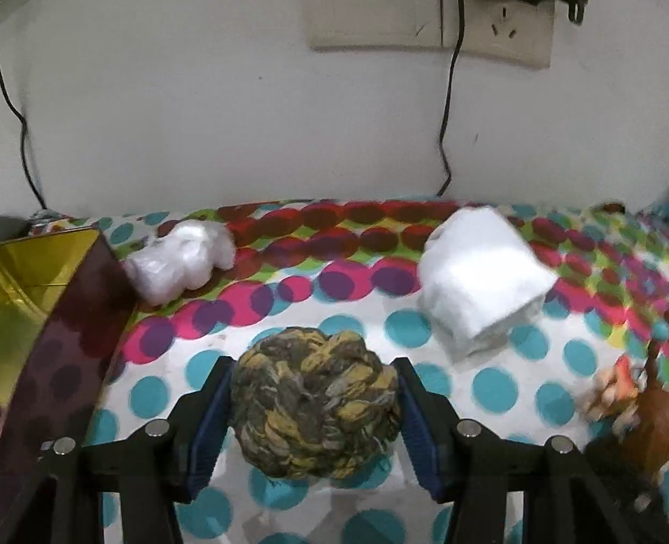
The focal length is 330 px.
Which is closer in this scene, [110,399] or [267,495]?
[267,495]

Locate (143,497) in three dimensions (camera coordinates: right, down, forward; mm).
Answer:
(-36, 44, 45)

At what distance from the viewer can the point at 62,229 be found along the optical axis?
0.806 ft

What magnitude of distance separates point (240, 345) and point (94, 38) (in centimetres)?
25.0

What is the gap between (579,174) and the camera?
0.225 metres

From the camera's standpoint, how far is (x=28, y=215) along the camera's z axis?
0.262 meters

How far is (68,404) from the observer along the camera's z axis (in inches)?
4.30

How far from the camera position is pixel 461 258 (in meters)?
0.136

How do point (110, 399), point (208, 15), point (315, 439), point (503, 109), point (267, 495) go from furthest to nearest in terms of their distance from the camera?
point (503, 109), point (208, 15), point (110, 399), point (267, 495), point (315, 439)

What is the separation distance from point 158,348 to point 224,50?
0.193 m

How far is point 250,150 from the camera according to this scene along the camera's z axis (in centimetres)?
23.0

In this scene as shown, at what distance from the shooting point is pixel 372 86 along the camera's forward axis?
7.71 inches

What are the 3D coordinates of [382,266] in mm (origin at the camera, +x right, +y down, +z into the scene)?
(29, -4, 200)

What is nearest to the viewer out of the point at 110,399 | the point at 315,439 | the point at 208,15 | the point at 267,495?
the point at 315,439

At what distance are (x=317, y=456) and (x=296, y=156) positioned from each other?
207mm

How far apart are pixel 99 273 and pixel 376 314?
15.2 cm

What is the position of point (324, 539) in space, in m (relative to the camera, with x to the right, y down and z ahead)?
(-0.002, 0.101, 0.096)

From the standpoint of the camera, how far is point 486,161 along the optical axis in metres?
0.228

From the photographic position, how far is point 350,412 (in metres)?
0.082

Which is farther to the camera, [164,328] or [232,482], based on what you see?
[164,328]

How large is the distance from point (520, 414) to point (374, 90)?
0.682 ft

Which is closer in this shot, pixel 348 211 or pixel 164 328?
pixel 164 328

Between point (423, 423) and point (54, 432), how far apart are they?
0.495ft
